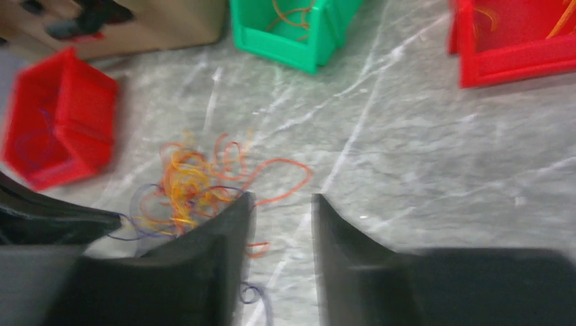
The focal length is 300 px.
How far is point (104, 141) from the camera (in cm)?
42.4
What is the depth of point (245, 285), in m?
0.090
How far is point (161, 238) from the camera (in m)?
0.361
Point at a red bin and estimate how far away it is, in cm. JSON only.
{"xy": [49, 106], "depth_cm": 46.0}
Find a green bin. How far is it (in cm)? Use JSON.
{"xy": [301, 47], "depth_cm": 30.8}
